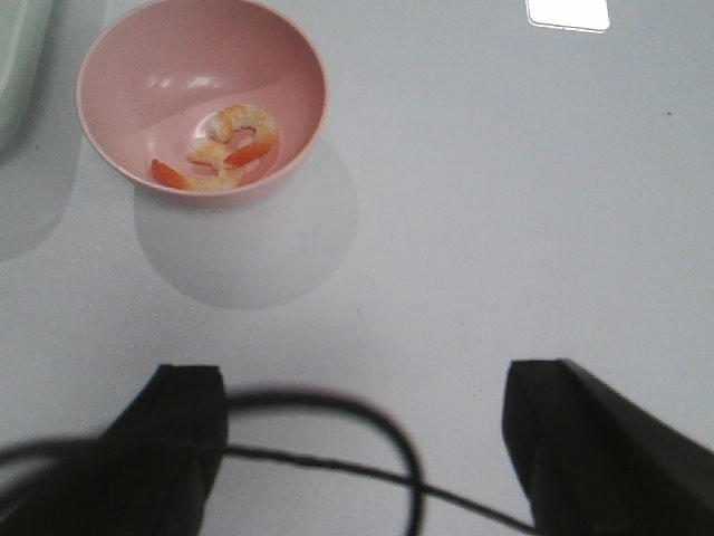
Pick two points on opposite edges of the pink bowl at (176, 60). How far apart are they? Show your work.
Physical size ≈ 13.2 cm
Opposite edges: (76, 99), (327, 99)
Size in the image = 327 − 76 = 251 px
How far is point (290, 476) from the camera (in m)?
0.289
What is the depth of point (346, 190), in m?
0.357
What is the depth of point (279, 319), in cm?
32.0
